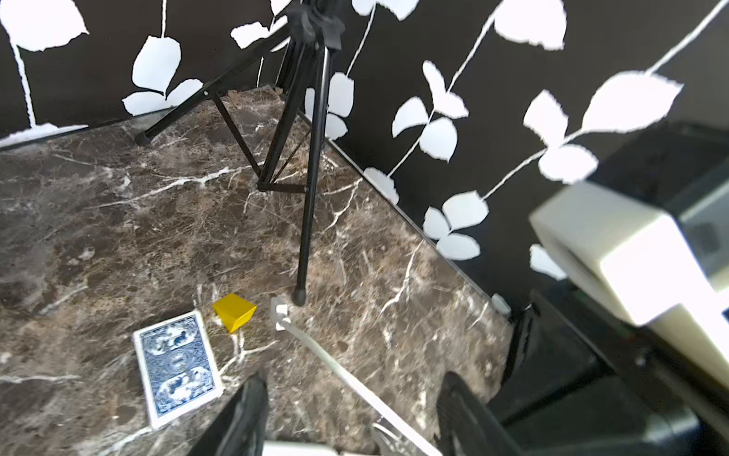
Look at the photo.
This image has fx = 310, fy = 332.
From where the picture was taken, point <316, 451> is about 345 millimetres away.
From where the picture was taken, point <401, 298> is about 542 millimetres away.
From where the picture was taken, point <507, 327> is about 631 millimetres away.
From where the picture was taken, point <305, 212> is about 384 millimetres away.
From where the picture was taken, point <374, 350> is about 464 millimetres away.
